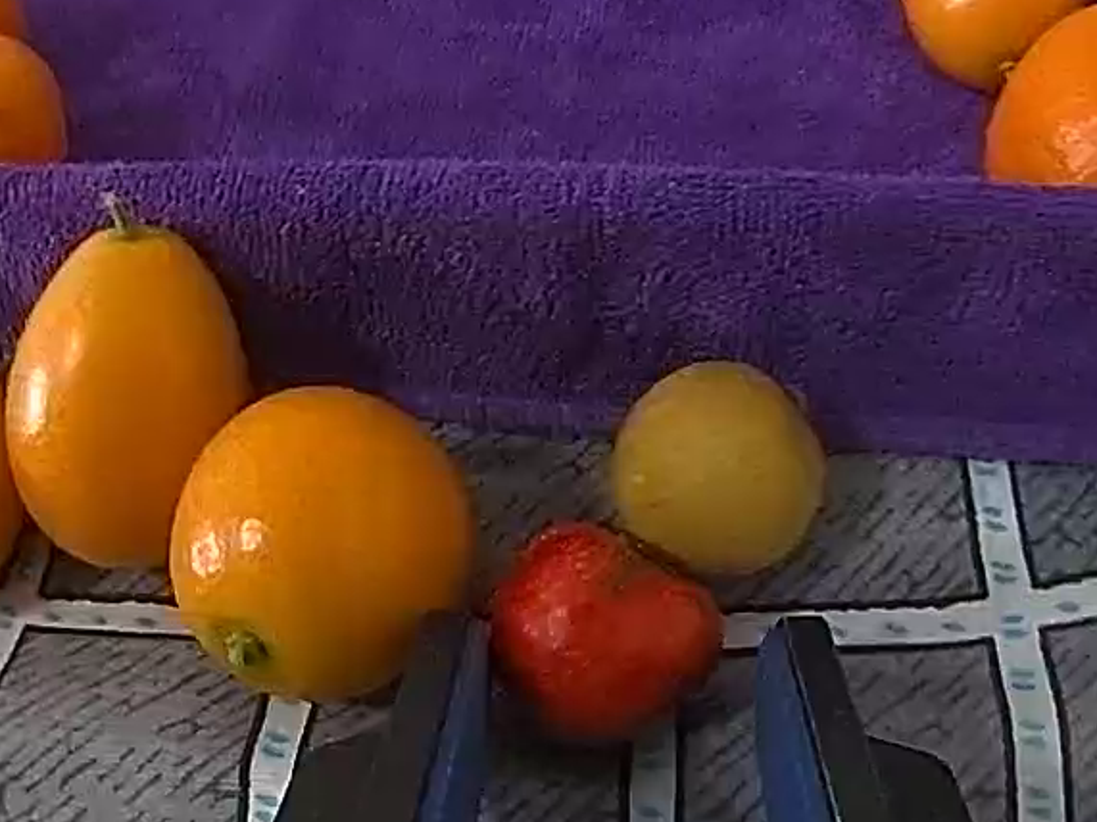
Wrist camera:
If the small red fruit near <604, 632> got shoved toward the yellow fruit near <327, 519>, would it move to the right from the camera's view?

no

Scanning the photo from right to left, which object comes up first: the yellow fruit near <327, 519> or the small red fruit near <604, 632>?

the small red fruit

